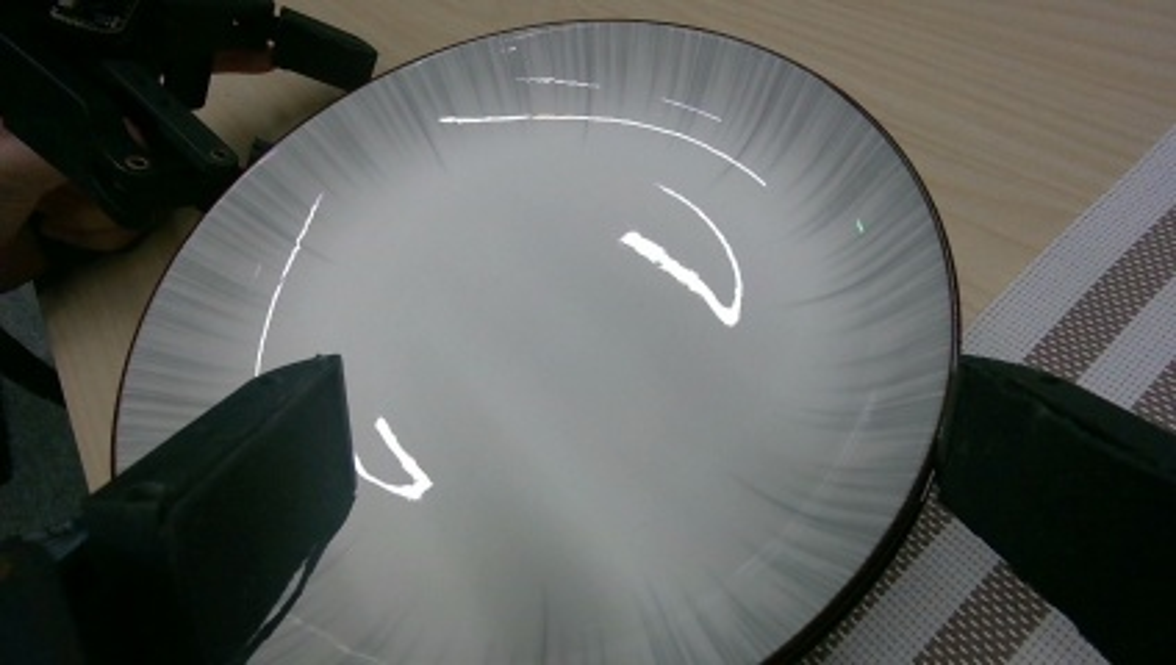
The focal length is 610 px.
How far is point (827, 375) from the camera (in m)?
0.150
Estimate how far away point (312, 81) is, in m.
0.292
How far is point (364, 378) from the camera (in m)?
0.182
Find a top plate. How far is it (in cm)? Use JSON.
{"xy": [597, 234], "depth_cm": 19.3}
